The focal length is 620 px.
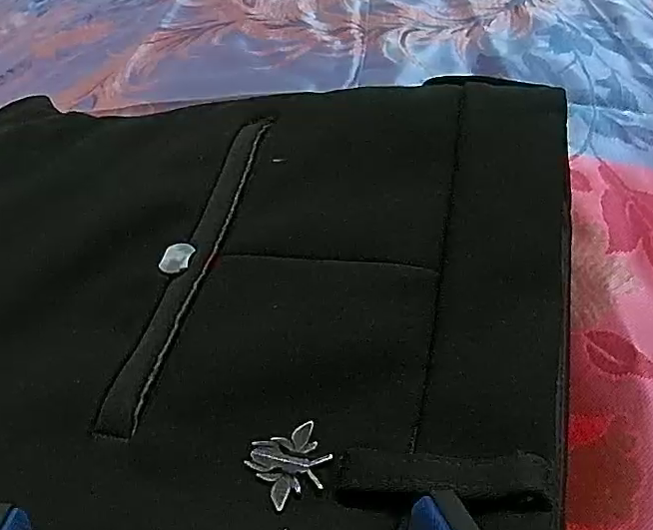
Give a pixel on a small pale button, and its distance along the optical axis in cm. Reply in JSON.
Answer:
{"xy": [177, 258], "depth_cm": 17.8}

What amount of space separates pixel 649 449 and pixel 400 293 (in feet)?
0.28

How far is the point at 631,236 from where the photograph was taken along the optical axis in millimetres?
229

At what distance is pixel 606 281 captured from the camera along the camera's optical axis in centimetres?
21.0

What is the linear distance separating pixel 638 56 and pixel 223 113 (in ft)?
0.97

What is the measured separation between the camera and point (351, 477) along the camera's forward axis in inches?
4.98

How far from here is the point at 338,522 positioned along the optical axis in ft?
0.40

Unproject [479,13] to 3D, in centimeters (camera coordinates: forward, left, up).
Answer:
(42.7, -12.0, 18.9)

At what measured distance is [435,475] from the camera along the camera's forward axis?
12.5 cm

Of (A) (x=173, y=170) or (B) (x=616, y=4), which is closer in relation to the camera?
(A) (x=173, y=170)

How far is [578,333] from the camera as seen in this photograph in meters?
0.19

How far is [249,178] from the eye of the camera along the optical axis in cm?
19.7

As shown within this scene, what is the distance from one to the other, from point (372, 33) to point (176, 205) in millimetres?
278

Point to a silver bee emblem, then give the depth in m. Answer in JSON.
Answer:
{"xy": [287, 460], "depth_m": 0.132}

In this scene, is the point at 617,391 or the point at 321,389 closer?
the point at 321,389

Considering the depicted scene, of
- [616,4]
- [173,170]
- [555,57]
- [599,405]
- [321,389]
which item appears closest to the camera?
[321,389]

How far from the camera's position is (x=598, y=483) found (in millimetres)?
148

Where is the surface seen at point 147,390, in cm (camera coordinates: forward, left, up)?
(14.6, 4.4, -3.1)

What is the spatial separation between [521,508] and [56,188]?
203mm
